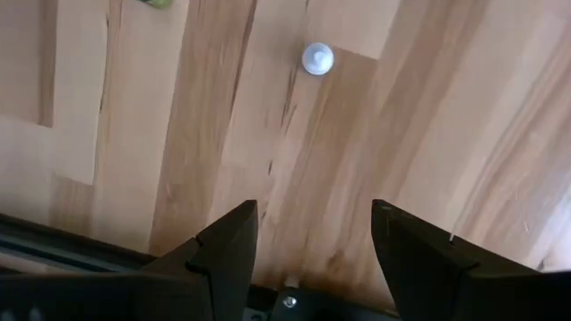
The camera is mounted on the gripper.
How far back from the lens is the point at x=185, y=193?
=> roughly 25.6 cm
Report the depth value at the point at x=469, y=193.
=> roughly 23.7 cm
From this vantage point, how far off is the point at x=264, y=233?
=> roughly 26.2 cm
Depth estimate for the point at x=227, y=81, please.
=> roughly 22.3 cm
